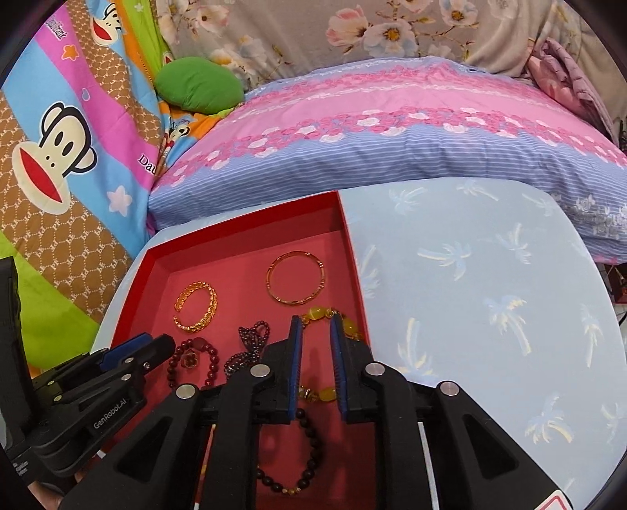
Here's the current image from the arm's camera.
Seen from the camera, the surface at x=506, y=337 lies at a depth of 13.2 cm.
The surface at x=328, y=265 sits 22.2 cm from the camera.
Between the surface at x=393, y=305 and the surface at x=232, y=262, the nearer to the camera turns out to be the surface at x=393, y=305.
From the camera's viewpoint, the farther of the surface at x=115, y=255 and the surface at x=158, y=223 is the surface at x=158, y=223.
